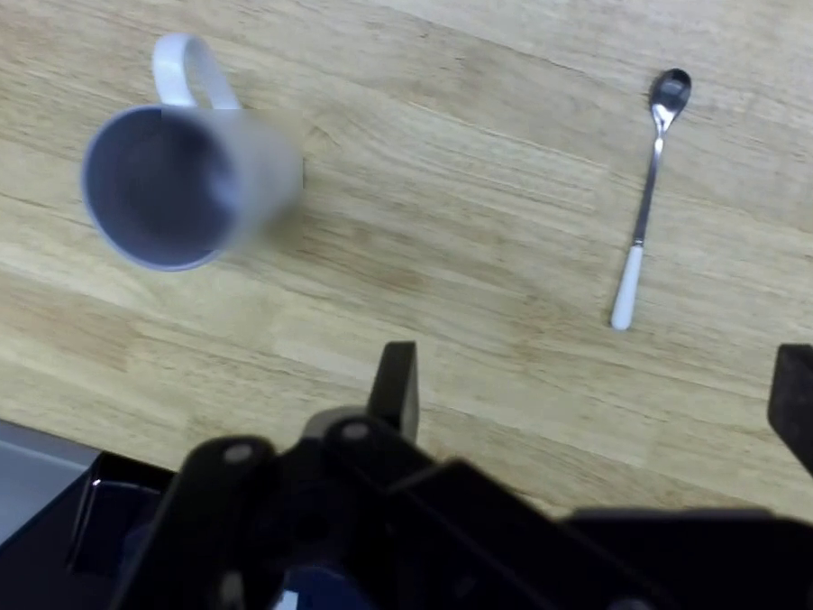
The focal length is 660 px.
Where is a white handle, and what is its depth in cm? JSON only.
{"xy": [625, 297], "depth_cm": 45.9}
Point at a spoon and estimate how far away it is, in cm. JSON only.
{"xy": [670, 94], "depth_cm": 41.5}
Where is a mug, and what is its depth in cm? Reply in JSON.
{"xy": [193, 170], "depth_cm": 39.0}
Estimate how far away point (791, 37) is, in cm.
41.8
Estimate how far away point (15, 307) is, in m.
0.49
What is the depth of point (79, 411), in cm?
51.1
